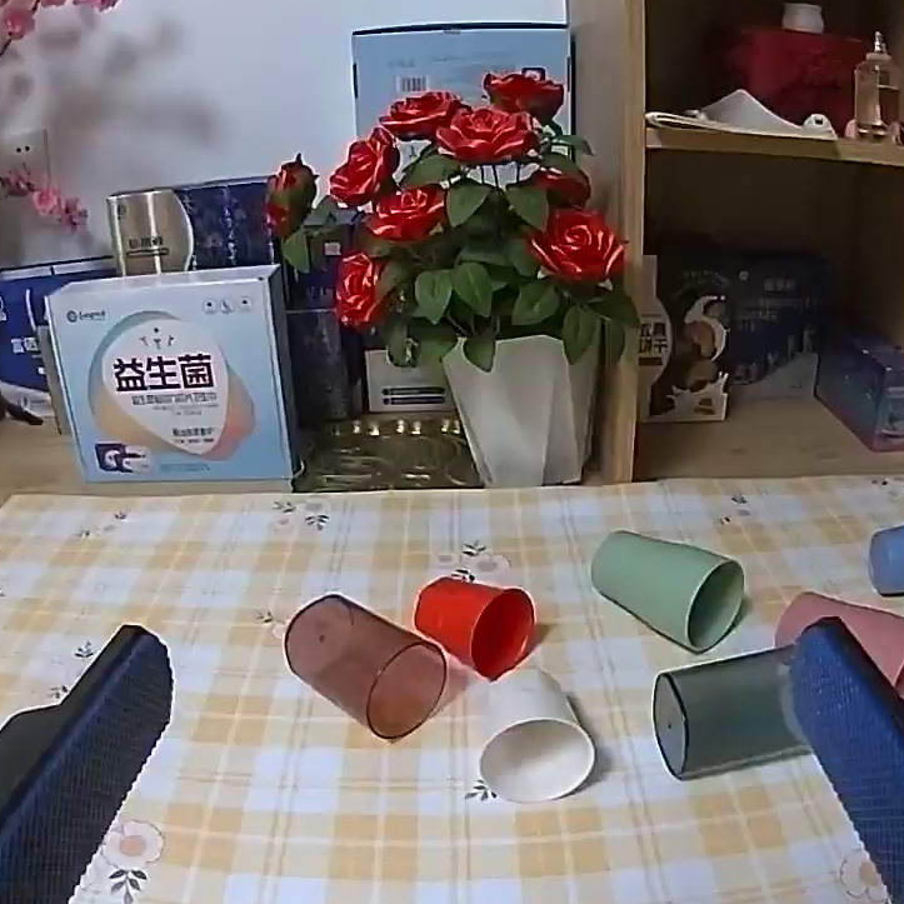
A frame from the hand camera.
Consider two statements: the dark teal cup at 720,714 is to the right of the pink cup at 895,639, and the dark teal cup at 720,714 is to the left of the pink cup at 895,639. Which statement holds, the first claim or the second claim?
the second claim
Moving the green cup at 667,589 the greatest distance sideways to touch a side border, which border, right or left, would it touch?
left
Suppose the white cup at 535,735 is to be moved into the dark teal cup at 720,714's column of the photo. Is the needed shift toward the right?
yes
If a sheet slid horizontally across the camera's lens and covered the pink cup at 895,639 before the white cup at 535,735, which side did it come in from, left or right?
right
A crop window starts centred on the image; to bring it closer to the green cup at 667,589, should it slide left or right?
right
